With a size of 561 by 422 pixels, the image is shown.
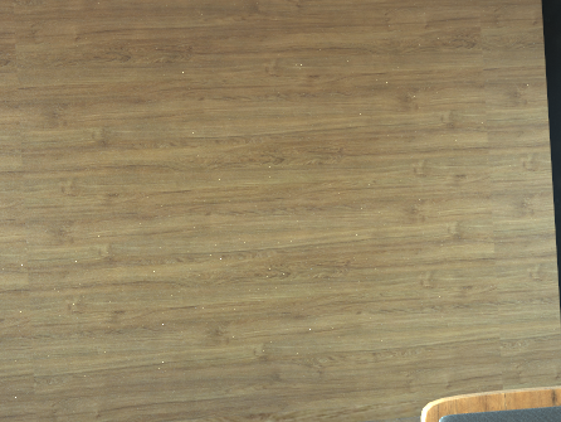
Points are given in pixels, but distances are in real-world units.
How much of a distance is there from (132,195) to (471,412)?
5.46 metres

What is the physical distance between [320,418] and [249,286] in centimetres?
93

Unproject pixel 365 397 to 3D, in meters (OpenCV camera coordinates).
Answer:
(0.54, 1.17, 7.06)

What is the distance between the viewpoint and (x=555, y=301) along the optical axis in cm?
723

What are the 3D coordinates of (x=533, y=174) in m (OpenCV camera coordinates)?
(1.64, -0.24, 7.21)

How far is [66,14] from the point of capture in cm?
680

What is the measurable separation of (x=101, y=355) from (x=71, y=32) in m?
1.98

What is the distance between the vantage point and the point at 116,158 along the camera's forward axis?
684 cm

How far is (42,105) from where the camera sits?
678 cm

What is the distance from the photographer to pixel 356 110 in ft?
23.1

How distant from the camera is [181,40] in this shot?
6.90 meters

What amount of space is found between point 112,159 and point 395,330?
2076 mm

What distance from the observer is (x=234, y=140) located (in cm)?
694

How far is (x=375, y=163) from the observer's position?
23.2 feet

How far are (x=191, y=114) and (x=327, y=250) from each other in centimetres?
120

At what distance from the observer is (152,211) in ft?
22.5

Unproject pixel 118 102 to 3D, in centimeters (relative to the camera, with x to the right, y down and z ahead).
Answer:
(-99, -67, 685)

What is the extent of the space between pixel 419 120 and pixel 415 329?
1.33 meters
